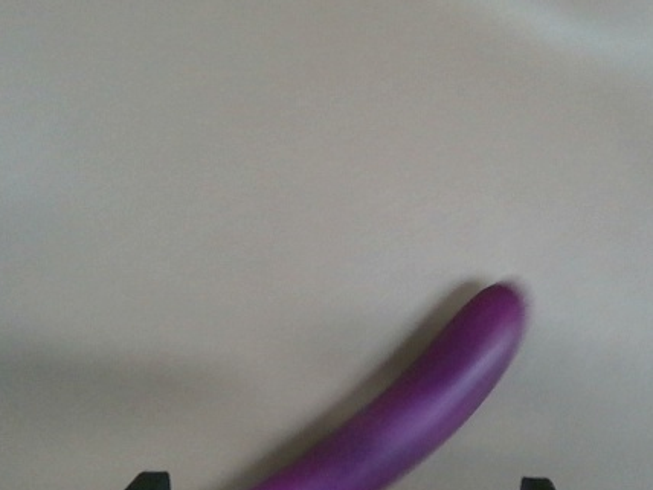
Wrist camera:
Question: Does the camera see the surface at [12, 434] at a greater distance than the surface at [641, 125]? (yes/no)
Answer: No.

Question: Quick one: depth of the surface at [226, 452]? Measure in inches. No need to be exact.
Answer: Estimated at 12 in.

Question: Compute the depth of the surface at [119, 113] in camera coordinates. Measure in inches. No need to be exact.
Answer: Looks like 11 in.

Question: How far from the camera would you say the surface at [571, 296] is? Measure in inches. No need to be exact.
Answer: Somewhere near 13 in.

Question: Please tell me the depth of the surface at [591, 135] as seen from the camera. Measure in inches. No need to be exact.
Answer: 13 in or so.

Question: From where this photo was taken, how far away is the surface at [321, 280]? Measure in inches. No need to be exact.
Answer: Roughly 12 in from the viewpoint.

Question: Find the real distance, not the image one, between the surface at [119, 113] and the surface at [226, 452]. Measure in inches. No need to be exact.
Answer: Looks like 7 in.

